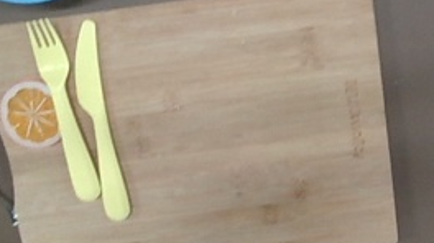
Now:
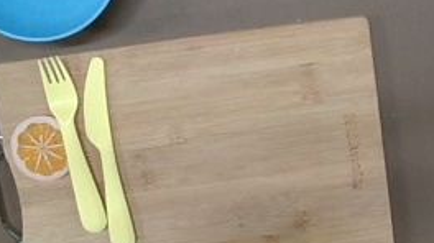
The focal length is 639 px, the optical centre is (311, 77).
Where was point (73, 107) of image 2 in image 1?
[64, 72]
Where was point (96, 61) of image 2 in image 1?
[87, 24]
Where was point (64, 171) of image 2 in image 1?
[56, 138]
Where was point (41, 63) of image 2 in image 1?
[31, 26]
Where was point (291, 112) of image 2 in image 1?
[291, 78]
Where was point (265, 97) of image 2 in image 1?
[263, 63]
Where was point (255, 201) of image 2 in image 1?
[253, 169]
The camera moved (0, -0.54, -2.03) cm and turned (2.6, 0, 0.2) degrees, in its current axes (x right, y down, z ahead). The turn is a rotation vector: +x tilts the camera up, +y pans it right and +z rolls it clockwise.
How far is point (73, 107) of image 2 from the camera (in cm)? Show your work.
Same point in image 1: (64, 72)
Lens distortion: small
Corrected for the turn = (64, 72) rotated by (-2.6, 0, -0.2) degrees = (64, 102)
Disparity in x = 64 - 73 = -9 px, too small to triangulate
Depth ≈ 54.7 cm
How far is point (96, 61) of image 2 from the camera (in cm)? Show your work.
Same point in image 1: (87, 24)
Lens distortion: small
Corrected for the turn = (87, 24) rotated by (-2.6, 0, -0.2) degrees = (87, 54)
Disparity in x = 87 - 96 = -9 px, too small to triangulate
Depth ≈ 54.7 cm
